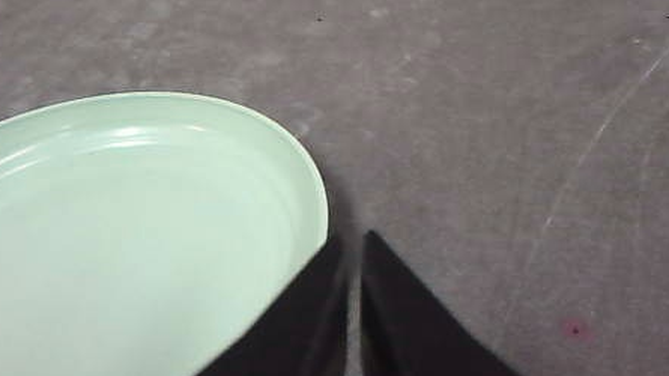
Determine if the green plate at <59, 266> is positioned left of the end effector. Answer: Yes
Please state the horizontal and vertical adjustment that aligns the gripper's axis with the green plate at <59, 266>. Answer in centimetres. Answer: It's 12.2 centimetres to the left and 9.8 centimetres down.
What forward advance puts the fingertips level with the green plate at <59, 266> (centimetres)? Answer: 13.4 centimetres ahead.
